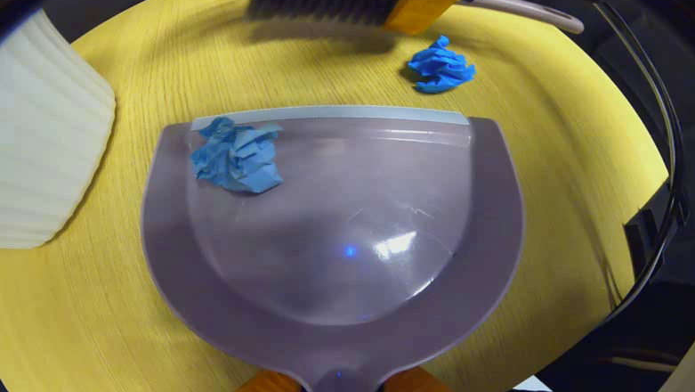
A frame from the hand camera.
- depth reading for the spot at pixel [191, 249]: 14cm
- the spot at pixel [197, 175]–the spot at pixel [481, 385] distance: 25cm
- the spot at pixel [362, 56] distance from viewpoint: 21cm
